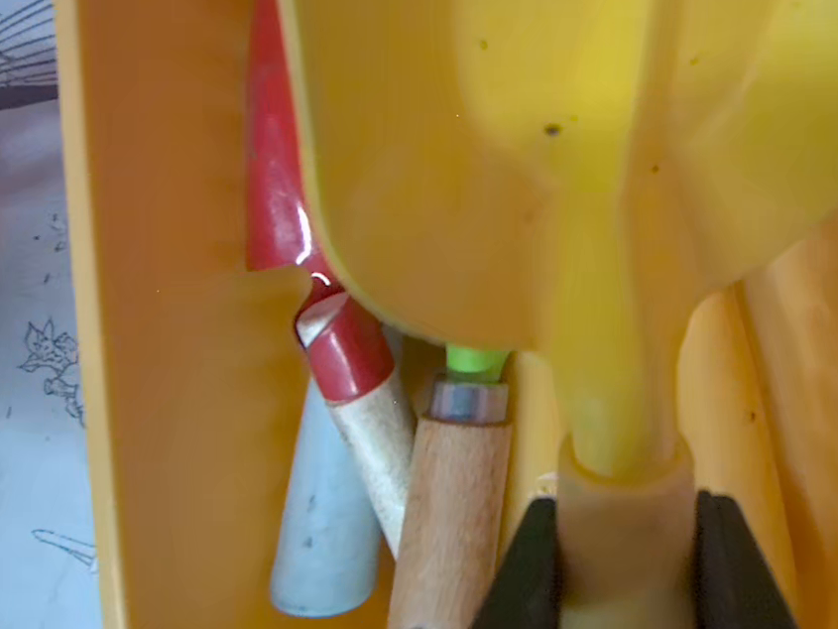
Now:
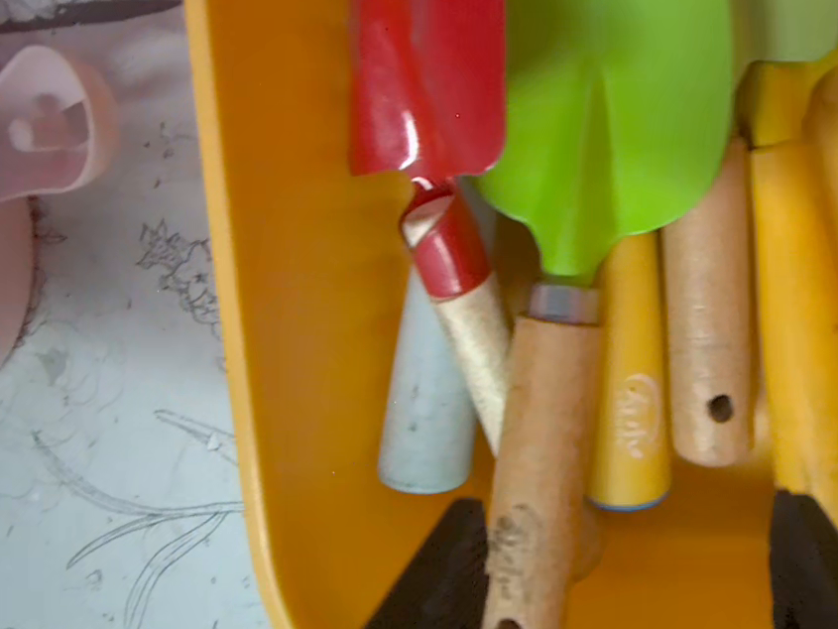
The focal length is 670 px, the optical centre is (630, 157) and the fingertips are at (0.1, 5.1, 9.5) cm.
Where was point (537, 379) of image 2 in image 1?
[436, 486]
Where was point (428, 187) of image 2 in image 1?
[326, 283]
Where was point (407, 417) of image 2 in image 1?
[302, 531]
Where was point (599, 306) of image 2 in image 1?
[507, 403]
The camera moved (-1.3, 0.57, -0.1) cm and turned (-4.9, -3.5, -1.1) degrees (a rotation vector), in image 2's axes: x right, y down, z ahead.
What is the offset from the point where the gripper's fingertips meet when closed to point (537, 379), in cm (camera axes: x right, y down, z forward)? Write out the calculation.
Match in image 1: (436, 486)
Lens distortion: small
Without the rotation = (436, 486) rotated by (4.9, 3.5, 1.1) degrees = (480, 410)
Disparity in x = 480 - 537 = -57 px
Pixels from centre = 480 - 630 = -150 px
Depth = (focal length × move right - pixels from centre × move ahead) / disparity = (670 × (-1.3) - (-150) × (-0.1)) / (-57) = (-871 - 15) / (-57) = -886 / (-57) = 15.5 cm
Right of the camera ≈ -2.2 cm
Down from the camera ≈ 4.8 cm
Offset = (right, down, depth) - fingertips = (-2.2, 4.8, 15.5) - (0.1, 5.1, 9.5) = (-2.3, -0.3, 6.0) cm
Between the fingers? no
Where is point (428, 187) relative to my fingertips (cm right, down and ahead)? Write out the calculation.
Match in image 1: (326, 283)
Lens distortion: small
Without the rotation = (326, 283) rotated by (4.9, 3.5, 1.1) degrees = (376, 217)
Disparity in x = 376 - 428 = -52 px
Pixels from centre = 376 - 630 = -254 px
Depth = (focal length × move right - pixels from centre × move ahead) / disparity = (670 × (-1.3) - (-254) × (-0.1)) / (-52) = (-871 - 25.4) / (-52) = -896.4 / (-52) = 17.2 cm
Right of the camera = (x - centre x) × depth / focal length = (428 - 630) × 17.2 / 670 = -5.2 cm
Down from the camera = (y - centre y) × depth / focal length = (187 - 157) × 17.2 / 670 = 0.8 cm
Offset = (right, down, depth) - fingertips = (-5.2, 0.8, 17.2) - (0.1, 5.1, 9.5) = (-5.3, -4.3, 7.7) cm
Between the fingers? no
